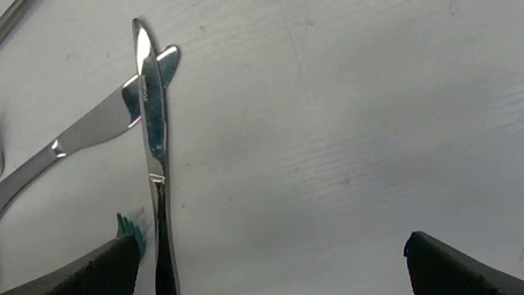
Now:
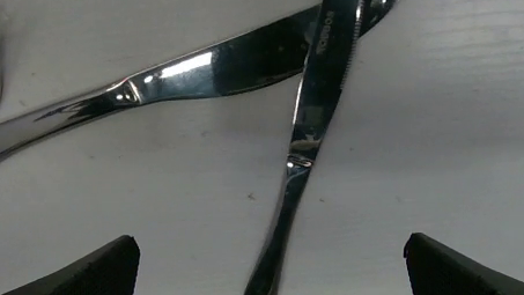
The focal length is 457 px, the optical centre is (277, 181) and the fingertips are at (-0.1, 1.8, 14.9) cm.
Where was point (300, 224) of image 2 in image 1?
[174, 228]
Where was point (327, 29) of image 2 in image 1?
[145, 86]
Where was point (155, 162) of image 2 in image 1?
[84, 193]
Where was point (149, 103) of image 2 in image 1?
[73, 153]
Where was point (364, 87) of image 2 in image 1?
[180, 119]
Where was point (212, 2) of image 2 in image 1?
[87, 84]
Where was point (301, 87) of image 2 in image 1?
[143, 126]
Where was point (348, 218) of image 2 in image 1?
[203, 218]
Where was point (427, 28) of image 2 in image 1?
[201, 73]
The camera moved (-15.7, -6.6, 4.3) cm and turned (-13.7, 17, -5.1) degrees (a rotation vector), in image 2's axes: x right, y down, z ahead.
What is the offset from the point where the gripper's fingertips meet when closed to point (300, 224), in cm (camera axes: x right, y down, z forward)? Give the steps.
Match in image 1: (174, 228)
Lens distortion: small
With the camera's turn undone = (174, 228) rotated by (13.7, -17, 5.1) degrees = (15, 99)
Shift in x = 15 - 300 = -285 px
Pixels from centre = 15 - 277 = -262 px
Depth = (focal length * move right - pixels from centre * move ahead) / shift = (457 * (-15.7) - (-262) * 4.3) / (-285) = (-7174.9 - (-1126.6)) / (-285) = -6048.3 / (-285) = 21.2 cm
Right of the camera = (x - centre x) * depth / focal length = (300 - 277) * 21.2 / 457 = 1.1 cm
Down from the camera = (y - centre y) * depth / focal length = (224 - 181) * 21.2 / 457 = 2.0 cm
From the fingertips = (right, down, depth) - fingertips = (1.1, 2.0, 21.2) - (-0.1, 1.8, 14.9) = (1.2, 0.2, 6.3) cm
Between the fingers? no
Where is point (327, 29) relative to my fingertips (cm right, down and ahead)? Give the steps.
Match in image 1: (145, 86)
Lens distortion: small
With the camera's turn undone = (145, 86) rotated by (13.7, -17, 5.1) degrees = (-26, -84)
Shift in x = -26 - 327 = -353 px
Pixels from centre = -26 - 277 = -303 px
Depth = (focal length * move right - pixels from centre * move ahead) / shift = (457 * (-15.7) - (-303) * 4.3) / (-353) = (-7174.9 - (-1302.9)) / (-353) = -5872 / (-353) = 16.6 cm
Right of the camera = (x - centre x) * depth / focal length = (327 - 277) * 16.6 / 457 = 1.8 cm
Down from the camera = (y - centre y) * depth / focal length = (29 - 181) * 16.6 / 457 = -5.5 cm
From the fingertips = (right, down, depth) - fingertips = (1.8, -5.5, 16.6) - (-0.1, 1.8, 14.9) = (1.9, -7.3, 1.7) cm
Between the fingers? no
